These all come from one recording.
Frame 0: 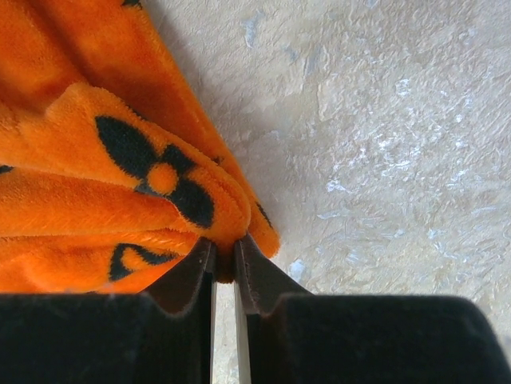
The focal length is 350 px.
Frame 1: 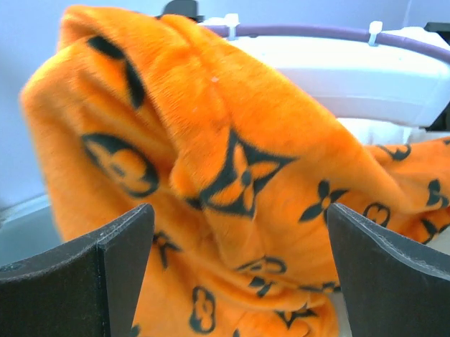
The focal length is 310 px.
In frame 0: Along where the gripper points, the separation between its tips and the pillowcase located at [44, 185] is 1.6cm.
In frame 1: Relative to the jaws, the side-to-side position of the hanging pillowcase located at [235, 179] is 0.3cm left.
